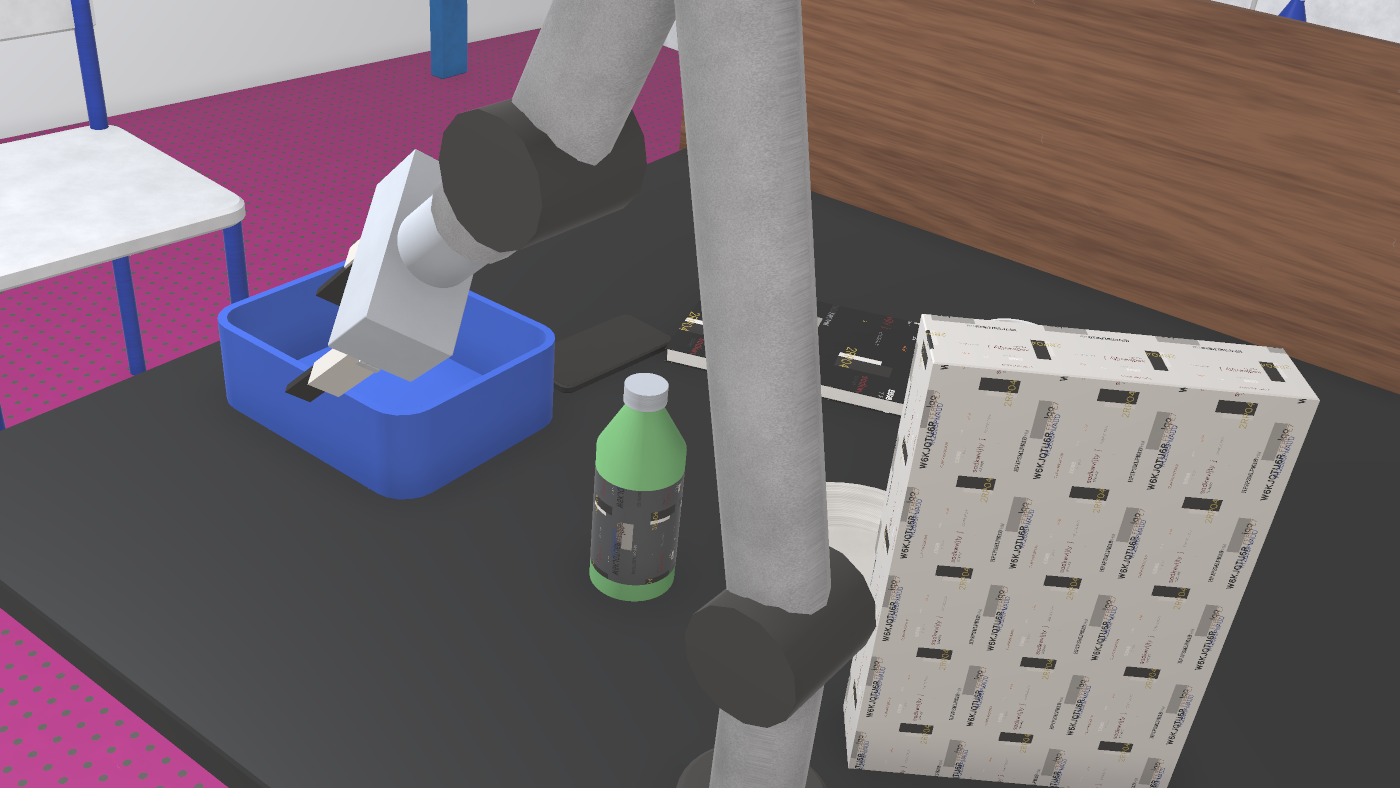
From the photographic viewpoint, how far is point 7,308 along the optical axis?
249.1 centimetres

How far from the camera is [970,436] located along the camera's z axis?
27.17 inches

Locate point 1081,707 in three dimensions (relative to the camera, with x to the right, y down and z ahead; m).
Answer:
(0.231, 0.190, 0.788)

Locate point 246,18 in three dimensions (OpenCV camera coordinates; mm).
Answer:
(-1233, -1021, 3541)

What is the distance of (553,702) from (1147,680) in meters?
0.371

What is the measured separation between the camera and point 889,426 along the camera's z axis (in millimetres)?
1175

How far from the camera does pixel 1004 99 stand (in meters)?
1.439

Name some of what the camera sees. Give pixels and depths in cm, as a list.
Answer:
- box (1065, 549): 72.7 cm
- bin (372, 430): 99.4 cm

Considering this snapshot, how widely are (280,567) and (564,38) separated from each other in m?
0.517

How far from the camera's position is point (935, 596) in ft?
2.452

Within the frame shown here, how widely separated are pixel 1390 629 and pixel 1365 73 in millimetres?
541

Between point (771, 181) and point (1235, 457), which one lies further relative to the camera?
point (1235, 457)

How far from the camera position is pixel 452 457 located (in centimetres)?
103.5

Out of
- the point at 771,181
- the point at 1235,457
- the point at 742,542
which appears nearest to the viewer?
the point at 771,181

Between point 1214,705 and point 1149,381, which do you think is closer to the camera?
point 1149,381

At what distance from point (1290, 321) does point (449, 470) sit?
88.0 centimetres

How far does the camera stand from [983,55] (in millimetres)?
1434

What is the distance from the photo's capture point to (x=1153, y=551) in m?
0.725
